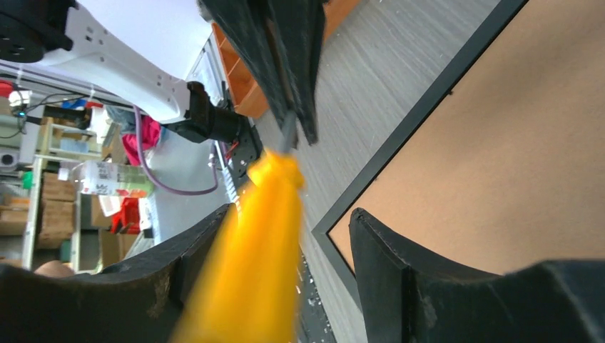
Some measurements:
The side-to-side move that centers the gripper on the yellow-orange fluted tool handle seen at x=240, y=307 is 0.9cm to the left.
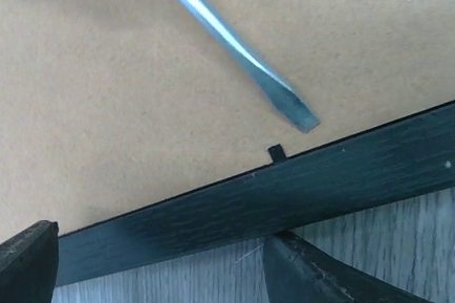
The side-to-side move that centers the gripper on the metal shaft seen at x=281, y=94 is 3.3cm to the right.
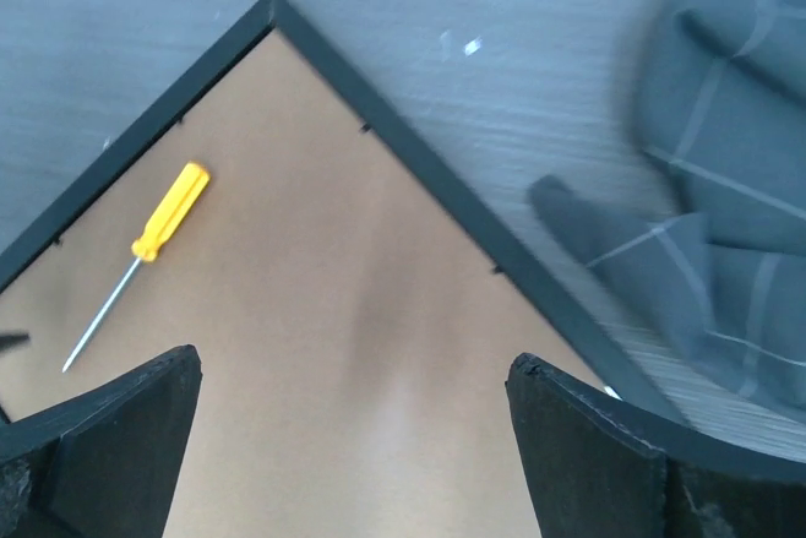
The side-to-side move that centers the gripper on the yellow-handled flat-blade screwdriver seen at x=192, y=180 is 10.3cm to the left.
